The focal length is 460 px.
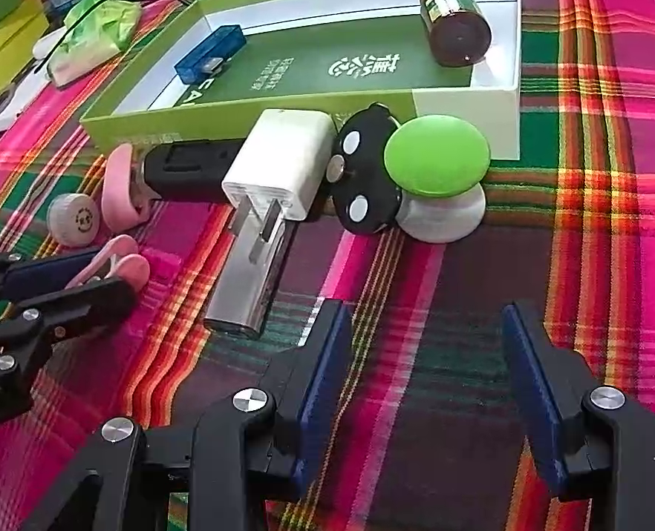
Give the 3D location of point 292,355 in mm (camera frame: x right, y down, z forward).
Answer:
(-8, 20, 99)

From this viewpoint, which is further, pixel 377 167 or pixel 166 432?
pixel 377 167

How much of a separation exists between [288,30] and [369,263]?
0.21 metres

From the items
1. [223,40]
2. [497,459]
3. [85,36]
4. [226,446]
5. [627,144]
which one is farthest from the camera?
[85,36]

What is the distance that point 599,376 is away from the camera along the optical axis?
0.11 m

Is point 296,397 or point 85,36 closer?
point 296,397

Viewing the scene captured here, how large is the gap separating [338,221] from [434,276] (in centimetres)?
4.6

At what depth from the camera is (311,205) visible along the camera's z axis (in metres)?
0.17

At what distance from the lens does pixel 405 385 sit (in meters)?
0.13

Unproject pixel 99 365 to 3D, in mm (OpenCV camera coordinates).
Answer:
(-99, 45, 176)

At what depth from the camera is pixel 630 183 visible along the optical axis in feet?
0.45

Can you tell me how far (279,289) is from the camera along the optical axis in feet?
0.55

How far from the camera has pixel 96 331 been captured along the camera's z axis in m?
0.19

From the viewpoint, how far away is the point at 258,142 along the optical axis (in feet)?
0.56

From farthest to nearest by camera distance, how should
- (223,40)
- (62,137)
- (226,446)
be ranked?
(62,137) > (223,40) > (226,446)

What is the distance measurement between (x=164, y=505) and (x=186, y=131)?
0.571ft

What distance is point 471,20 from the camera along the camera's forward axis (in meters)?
0.18

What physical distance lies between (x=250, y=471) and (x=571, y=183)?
14.3 cm

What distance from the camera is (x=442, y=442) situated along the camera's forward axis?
11.8 cm

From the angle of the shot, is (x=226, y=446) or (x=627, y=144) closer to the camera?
(x=226, y=446)

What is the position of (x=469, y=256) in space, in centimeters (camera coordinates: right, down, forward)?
(4.7, -0.3, 14.8)

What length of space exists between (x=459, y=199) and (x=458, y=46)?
10.1 centimetres

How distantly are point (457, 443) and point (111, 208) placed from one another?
7.07 inches
